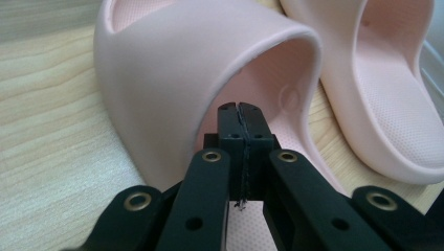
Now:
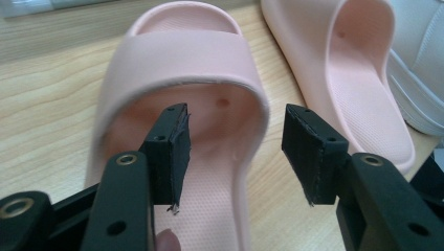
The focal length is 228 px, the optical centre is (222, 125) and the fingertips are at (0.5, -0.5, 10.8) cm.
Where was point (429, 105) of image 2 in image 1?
out of view
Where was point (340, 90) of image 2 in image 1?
[368, 83]
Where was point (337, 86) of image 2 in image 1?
[365, 78]
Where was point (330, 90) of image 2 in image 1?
[357, 82]
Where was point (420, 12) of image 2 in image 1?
out of view
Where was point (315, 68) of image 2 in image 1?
[340, 59]
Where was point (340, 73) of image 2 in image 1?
[368, 65]
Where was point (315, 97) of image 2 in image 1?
[340, 91]
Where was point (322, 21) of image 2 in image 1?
[350, 3]
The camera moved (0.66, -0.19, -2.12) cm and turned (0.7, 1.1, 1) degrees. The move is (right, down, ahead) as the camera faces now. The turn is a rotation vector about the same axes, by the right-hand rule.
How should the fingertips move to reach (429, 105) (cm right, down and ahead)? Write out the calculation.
In image 1: out of view, so can't triangulate
Estimated depth ≈ 23.5 cm
Right of the camera ≈ 21.7 cm
Down from the camera ≈ -2.1 cm
From the fingertips = (right, down, depth) − fingertips = (21.7, -2.1, 23.5) − (0.5, -0.5, 10.8) = (21.2, -1.6, 12.7) cm
Would the fingertips close on that exact spot? no
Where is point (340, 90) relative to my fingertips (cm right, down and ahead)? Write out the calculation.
In image 1: (368, 83)
Lens distortion: small
Corrected for the turn = (368, 83) rotated by (-0.7, -1.1, -1) degrees = (361, 84)
Parallax in x = 361 − 340 = 21 px
Pixels from centre = 361 − 222 = 139 px
Depth = (focal length × move right − pixels from centre × move ahead) / parallax = (228 × 0.66 − 139 × (-2.12)) / 21 = (150.48 − (-294.68)) / 21 = 445.16 / 21 = 21.2 cm
Right of the camera = (x − centre x) × depth / focal length = (340 − 222) × 21.2 / 228 = 11.0 cm
Down from the camera = (y − centre y) × depth / focal length = (90 − 125) × 21.2 / 228 = -3.3 cm
From the fingertips = (right, down, depth) − fingertips = (11.0, -3.3, 21.2) − (0.5, -0.5, 10.8) = (10.5, -2.8, 10.4) cm
Would the fingertips close on that exact spot? no
